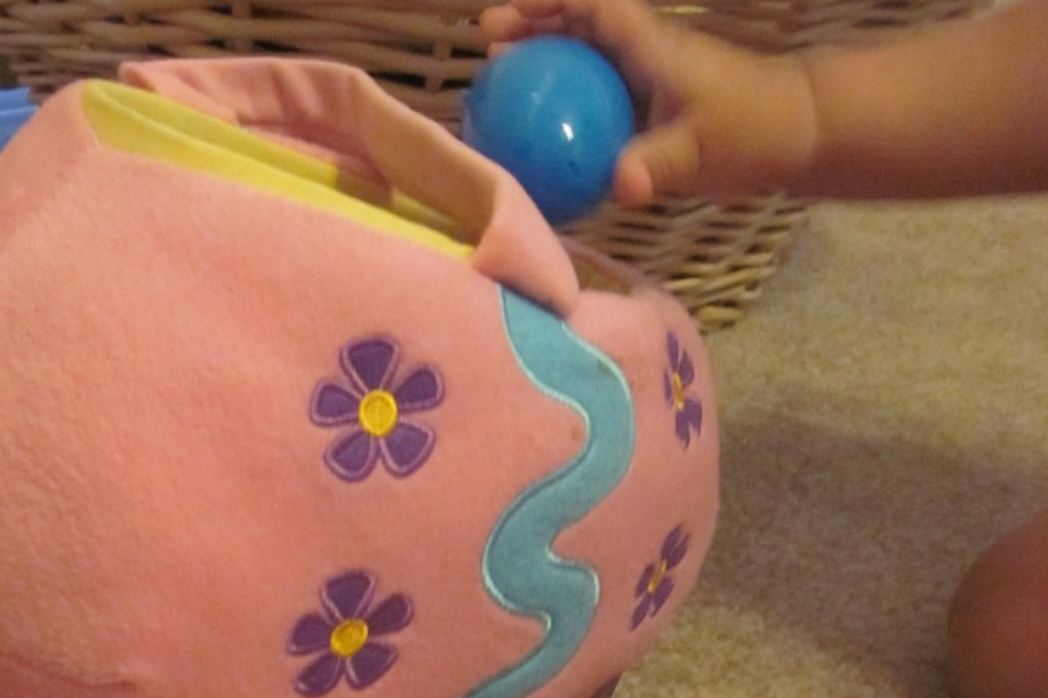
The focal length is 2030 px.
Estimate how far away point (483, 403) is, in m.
0.453
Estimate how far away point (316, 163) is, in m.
0.496
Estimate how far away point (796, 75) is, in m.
0.542
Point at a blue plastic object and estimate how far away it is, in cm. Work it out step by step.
Pixel: (550, 120)
Endpoints: (510, 46), (595, 205)
Apparent size = sqrt((595 - 510)**2 + (205 - 46)**2) = 180 px
Physical size ~ 4.4 cm
Distance = focal length * physical size / apparent size = 2030 * 4.4 / 180 = 49.6 cm
